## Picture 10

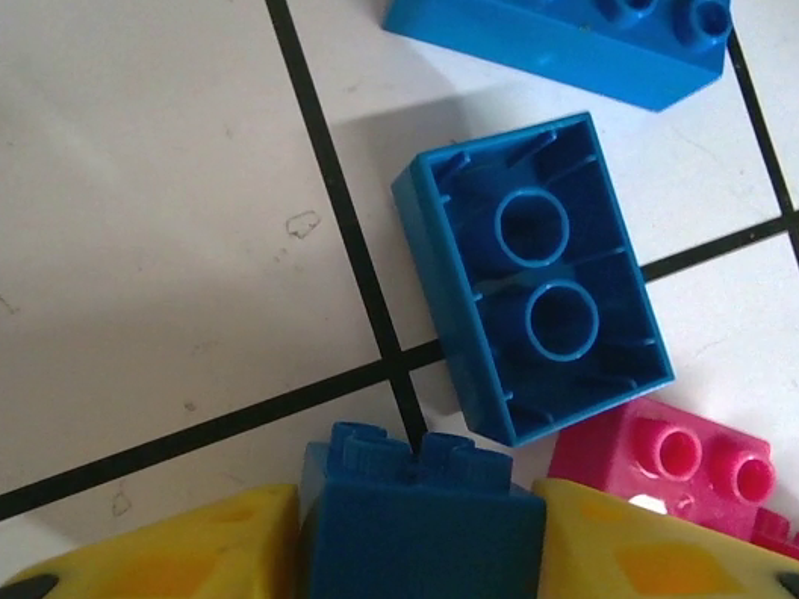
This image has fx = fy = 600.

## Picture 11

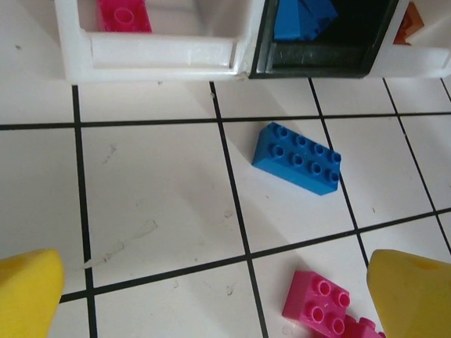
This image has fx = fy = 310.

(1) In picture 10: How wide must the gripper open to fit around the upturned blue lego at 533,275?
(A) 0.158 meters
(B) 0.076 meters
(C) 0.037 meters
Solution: C
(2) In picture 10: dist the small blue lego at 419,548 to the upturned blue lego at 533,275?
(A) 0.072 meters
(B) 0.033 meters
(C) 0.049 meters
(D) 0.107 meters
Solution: C
